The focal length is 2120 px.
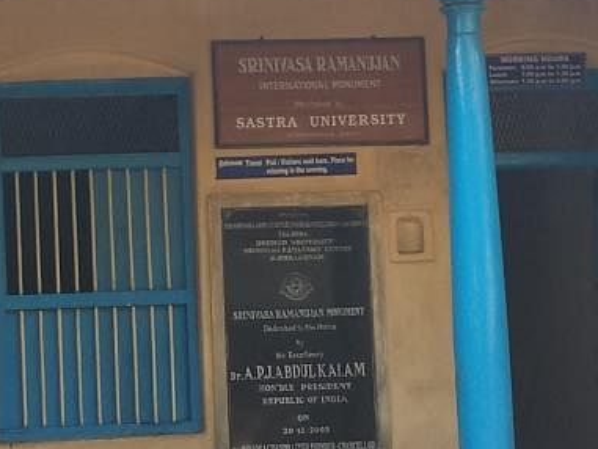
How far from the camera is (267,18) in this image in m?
10.3

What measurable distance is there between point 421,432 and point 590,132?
1.72 m

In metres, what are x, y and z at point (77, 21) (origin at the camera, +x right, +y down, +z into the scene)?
(-1.07, -0.98, 10.15)

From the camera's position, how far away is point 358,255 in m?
10.5

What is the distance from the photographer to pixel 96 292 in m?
10.2

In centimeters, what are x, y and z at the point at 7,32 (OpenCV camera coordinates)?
(-140, -92, 1008)

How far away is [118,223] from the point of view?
1025 centimetres

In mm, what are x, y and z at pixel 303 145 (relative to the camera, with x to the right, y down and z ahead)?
(23, -389, 10402)

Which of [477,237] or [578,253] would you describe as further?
[578,253]

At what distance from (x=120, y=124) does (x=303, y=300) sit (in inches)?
49.0

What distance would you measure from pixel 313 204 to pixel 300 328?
2.00ft

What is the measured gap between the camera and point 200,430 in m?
10.3

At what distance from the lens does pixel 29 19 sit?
1009 cm

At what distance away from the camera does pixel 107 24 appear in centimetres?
1019

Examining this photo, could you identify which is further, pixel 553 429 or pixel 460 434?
pixel 553 429

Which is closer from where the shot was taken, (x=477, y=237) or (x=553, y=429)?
(x=477, y=237)

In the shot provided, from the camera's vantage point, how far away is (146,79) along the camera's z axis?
10.3 meters

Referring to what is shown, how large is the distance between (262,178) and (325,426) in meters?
1.24

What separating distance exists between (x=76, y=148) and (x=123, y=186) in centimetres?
29

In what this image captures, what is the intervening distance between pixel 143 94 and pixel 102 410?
1.54 meters

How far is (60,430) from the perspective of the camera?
1018 cm
